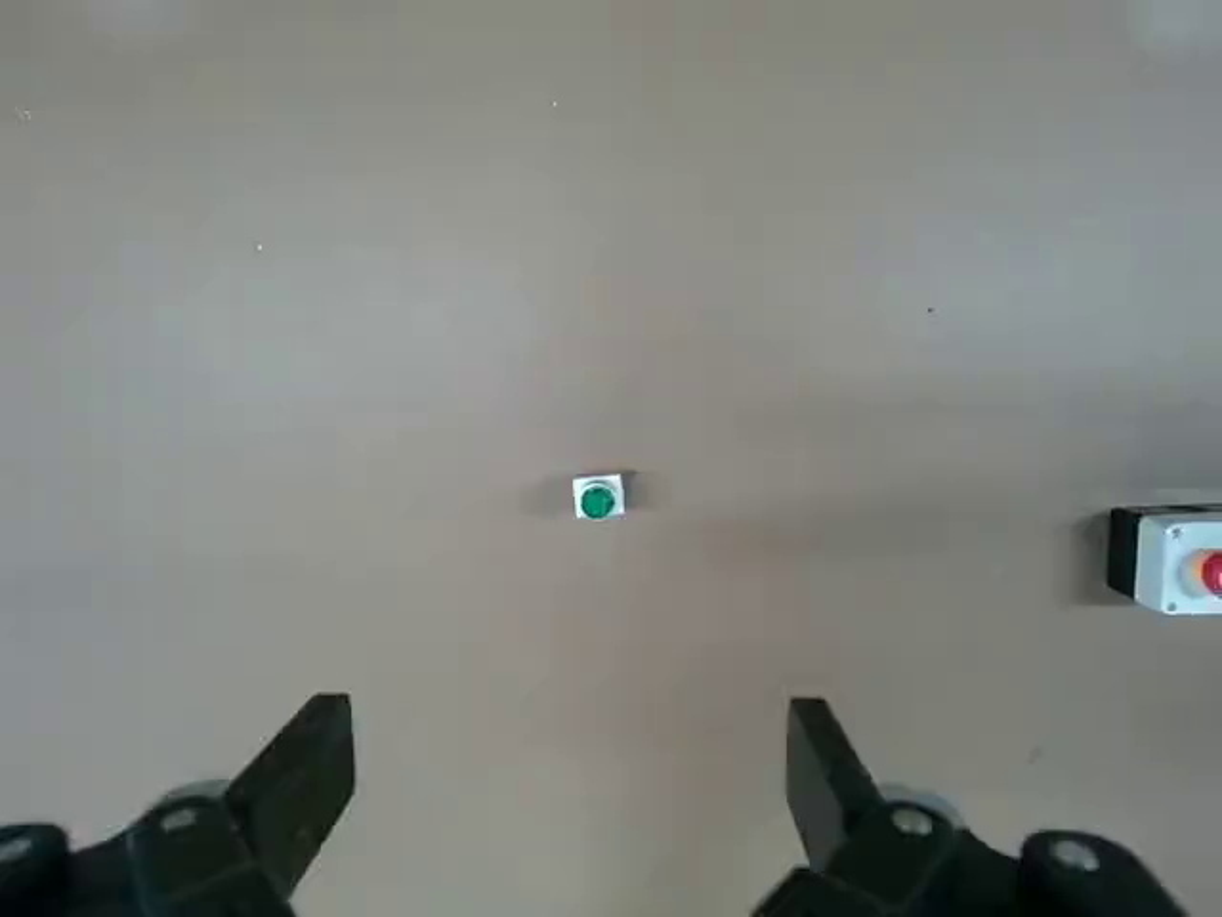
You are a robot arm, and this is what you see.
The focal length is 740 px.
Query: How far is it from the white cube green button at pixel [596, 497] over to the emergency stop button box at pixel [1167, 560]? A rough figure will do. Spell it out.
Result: Forty-four centimetres.
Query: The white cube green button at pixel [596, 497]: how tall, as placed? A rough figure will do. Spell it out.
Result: Eight centimetres.
